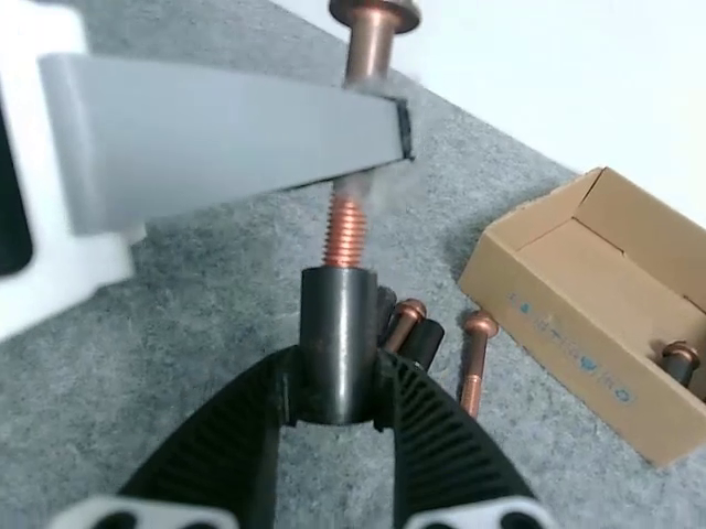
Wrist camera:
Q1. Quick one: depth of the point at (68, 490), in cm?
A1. 20.4 centimetres

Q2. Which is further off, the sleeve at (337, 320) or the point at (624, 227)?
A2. the point at (624, 227)

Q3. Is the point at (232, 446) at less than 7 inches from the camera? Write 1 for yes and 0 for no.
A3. 1

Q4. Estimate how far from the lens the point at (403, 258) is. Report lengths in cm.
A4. 34.6 centimetres

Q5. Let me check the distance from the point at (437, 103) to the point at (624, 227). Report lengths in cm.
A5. 24.3 centimetres

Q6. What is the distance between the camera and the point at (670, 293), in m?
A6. 0.367 metres

